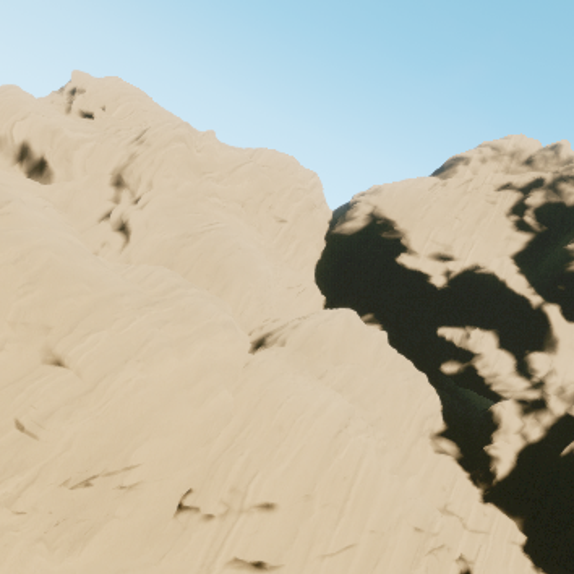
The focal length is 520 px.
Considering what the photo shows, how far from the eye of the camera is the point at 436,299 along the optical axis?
46.0 meters

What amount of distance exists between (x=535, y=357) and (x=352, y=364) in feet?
46.4

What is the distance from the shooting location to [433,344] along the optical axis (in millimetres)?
44884

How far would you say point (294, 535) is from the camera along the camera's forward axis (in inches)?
997

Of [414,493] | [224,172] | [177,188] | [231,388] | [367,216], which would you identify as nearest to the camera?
[231,388]

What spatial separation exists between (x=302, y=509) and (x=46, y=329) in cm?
1443

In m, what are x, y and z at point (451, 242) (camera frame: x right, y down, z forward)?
(15.62, -4.20, 47.11)

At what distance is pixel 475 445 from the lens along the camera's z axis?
3704cm

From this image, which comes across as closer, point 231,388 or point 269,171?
point 231,388

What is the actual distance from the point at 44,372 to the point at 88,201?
20.0 meters

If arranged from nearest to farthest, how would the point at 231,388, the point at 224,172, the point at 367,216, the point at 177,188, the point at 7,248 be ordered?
1. the point at 7,248
2. the point at 231,388
3. the point at 177,188
4. the point at 224,172
5. the point at 367,216

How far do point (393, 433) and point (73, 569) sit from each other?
71.3 feet

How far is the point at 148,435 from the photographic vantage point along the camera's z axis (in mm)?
22153

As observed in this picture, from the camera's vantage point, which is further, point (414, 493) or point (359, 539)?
point (414, 493)

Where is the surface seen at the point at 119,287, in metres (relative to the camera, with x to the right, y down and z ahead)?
(-7.88, 0.04, 26.36)

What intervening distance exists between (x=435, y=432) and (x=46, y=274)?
28570 millimetres

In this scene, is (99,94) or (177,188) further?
(99,94)

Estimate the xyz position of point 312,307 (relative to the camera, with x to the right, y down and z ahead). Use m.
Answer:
(2.71, 1.96, 50.41)

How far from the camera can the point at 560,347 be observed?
122ft

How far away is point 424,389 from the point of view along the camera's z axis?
3888 cm

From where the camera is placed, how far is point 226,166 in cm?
4796

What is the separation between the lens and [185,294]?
2895 cm

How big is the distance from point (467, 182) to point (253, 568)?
1724 inches
